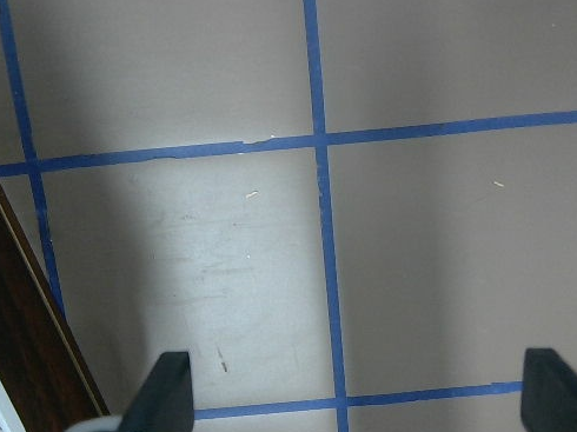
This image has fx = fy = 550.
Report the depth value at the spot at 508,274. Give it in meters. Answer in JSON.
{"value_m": 0.463}
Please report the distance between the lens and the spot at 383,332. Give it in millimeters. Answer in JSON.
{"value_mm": 477}
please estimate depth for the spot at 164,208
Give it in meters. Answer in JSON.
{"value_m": 0.463}
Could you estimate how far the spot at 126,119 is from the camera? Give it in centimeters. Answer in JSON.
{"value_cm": 45.0}
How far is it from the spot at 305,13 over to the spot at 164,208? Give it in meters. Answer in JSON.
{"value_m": 0.193}
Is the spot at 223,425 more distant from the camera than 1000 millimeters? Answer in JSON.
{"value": false}
